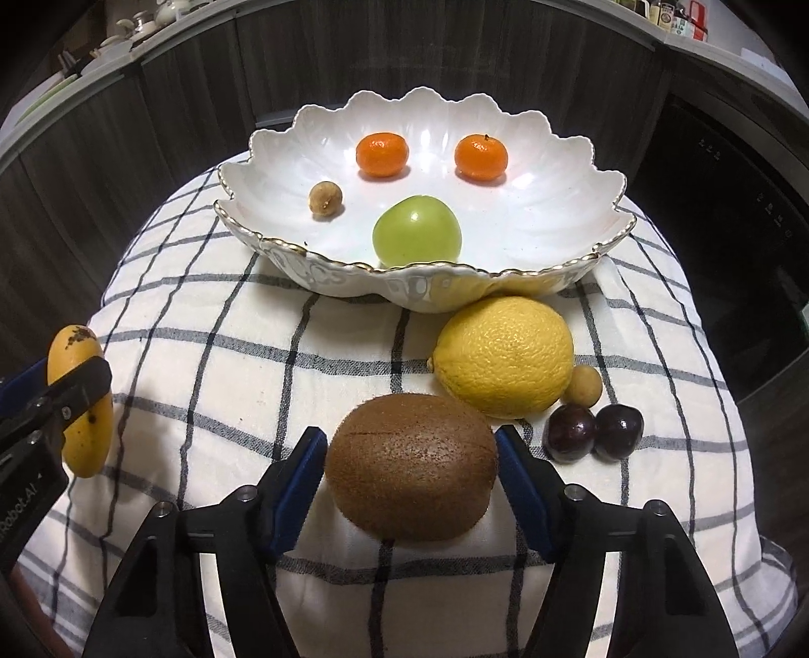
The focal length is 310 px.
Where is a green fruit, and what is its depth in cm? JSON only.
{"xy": [419, 229], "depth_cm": 15.0}
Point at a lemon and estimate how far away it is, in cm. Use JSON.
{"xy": [504, 353], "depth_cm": 11.3}
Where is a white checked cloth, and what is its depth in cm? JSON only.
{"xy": [223, 357], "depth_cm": 16.3}
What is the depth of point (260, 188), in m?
0.190
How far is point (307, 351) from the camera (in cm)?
16.7
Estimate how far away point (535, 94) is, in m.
0.480
